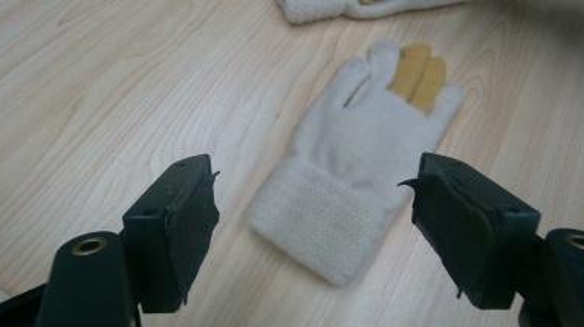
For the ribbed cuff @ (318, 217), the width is 5.2 cm.
